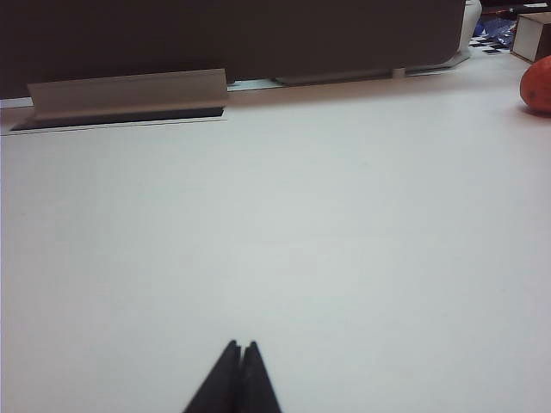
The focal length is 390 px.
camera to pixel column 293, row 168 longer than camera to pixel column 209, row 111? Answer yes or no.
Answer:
No.
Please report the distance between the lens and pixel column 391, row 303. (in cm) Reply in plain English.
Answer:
Estimated at 28.6 centimetres.
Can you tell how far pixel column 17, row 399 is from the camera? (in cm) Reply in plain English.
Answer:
Somewhere near 24.4 centimetres.
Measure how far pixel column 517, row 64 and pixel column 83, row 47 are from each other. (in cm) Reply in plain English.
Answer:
roughly 83.3 centimetres
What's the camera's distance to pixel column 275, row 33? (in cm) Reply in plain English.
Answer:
70.1 centimetres from the camera.
